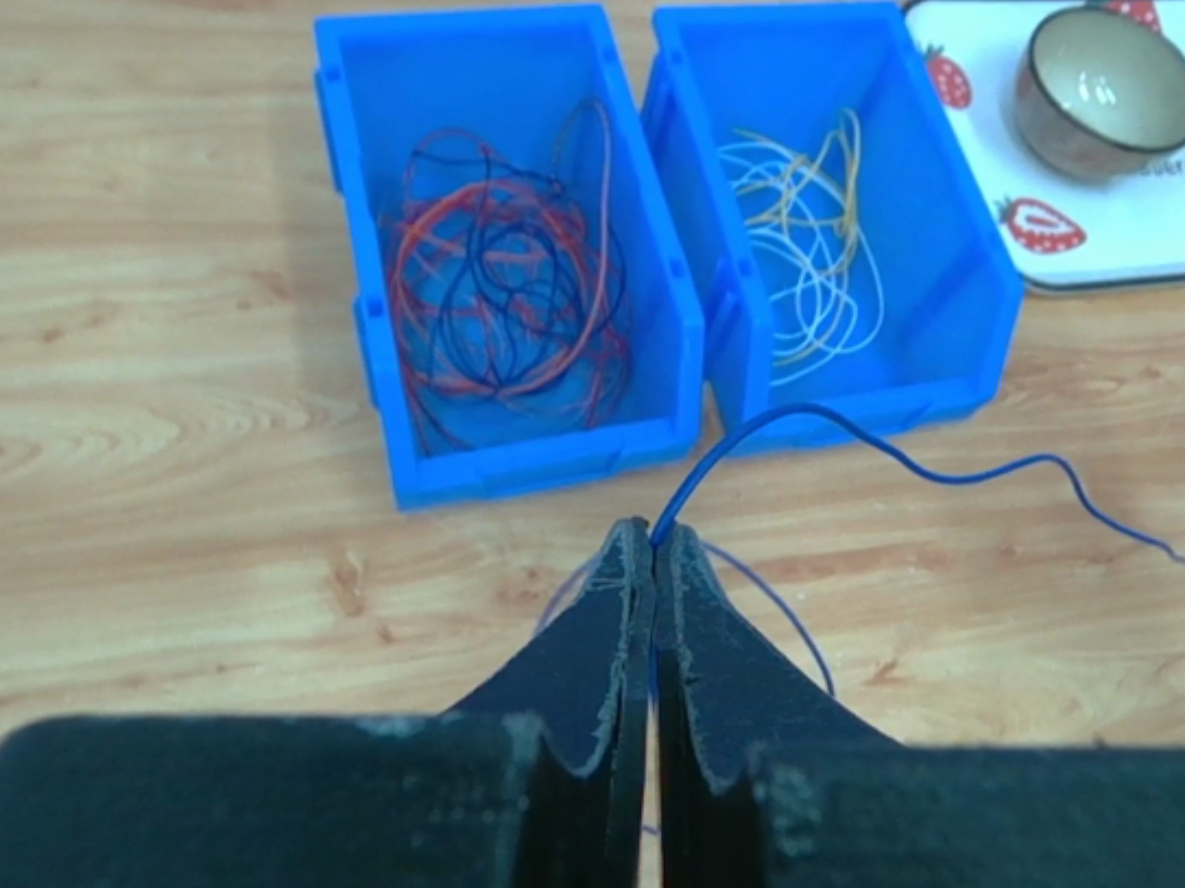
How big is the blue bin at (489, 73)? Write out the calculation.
True size ≈ 25.1 cm
Edge pixels: (476, 12), (556, 486)
Apparent size = √((556 − 476)² + (486 − 12)²) = 481 px
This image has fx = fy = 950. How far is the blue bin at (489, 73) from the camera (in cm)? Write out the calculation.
Distance from the camera = focal length × true size ÷ apparent size = 950 × 25.1 ÷ 481 = 49.6 cm
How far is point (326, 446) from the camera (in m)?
0.498
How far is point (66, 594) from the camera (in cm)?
44.5
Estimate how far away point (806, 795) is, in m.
0.032
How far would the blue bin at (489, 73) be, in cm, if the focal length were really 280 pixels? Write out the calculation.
Distance from the camera = focal length × true size ÷ apparent size = 280 × 25.1 ÷ 481 = 14.6 cm
